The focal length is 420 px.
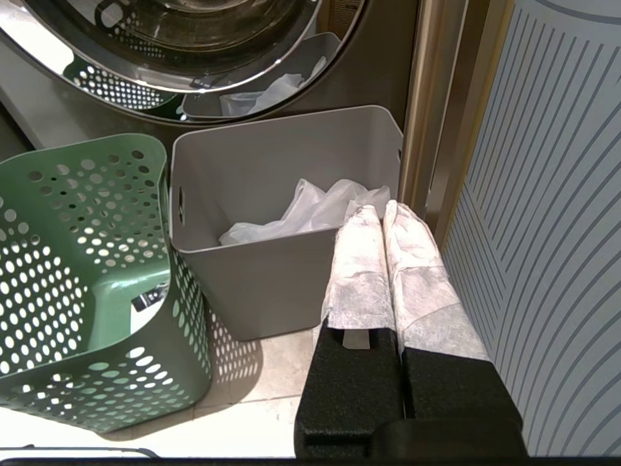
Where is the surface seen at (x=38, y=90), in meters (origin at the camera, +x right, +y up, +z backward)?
(-0.427, 0.224, -0.691)

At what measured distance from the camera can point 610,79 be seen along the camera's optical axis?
19.0 centimetres

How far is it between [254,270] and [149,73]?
345 mm

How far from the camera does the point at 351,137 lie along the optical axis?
0.755m

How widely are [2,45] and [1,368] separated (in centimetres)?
45.7

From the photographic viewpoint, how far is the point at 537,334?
0.278 metres

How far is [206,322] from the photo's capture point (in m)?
0.809

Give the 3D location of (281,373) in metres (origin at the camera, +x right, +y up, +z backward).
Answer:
(-0.049, -0.247, -0.736)

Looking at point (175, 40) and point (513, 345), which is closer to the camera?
point (513, 345)

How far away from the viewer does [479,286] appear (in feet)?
1.218

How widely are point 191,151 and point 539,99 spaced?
581mm

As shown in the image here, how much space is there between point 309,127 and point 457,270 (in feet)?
1.330

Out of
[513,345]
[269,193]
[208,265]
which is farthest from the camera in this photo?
[269,193]

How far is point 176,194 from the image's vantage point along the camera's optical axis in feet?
1.984

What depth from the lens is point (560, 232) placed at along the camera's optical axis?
0.791 ft

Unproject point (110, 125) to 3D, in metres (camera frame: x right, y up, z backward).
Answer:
(-0.340, 0.183, -0.740)

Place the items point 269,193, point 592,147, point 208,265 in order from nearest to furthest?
1. point 592,147
2. point 208,265
3. point 269,193

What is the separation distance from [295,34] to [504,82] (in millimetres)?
409

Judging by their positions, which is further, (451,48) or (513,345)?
(513,345)

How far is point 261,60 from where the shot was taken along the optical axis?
65.7 cm

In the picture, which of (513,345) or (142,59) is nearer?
(513,345)

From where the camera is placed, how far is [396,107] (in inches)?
29.18

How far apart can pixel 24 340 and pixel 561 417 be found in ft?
2.333
